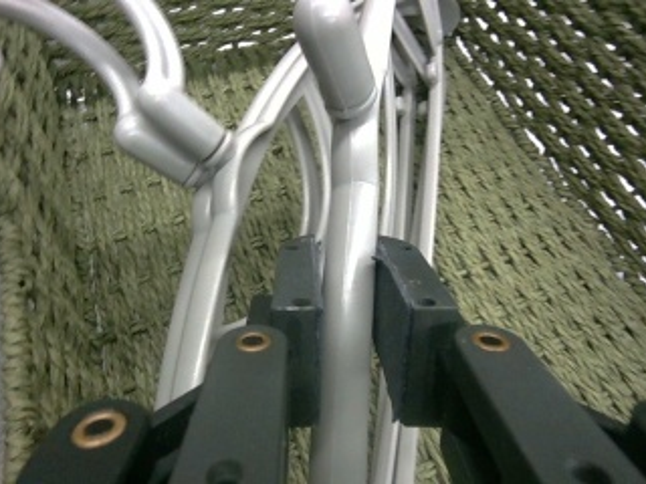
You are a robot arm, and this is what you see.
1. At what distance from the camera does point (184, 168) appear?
about 12.9 centimeters
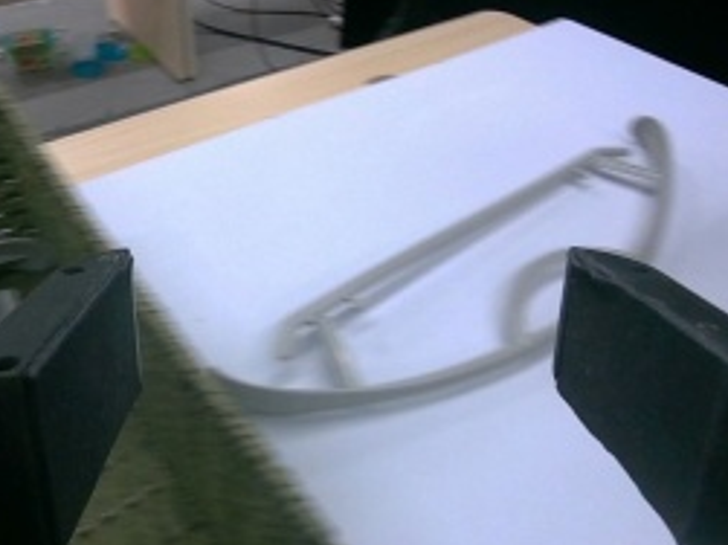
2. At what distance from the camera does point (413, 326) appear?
about 37.5 centimeters
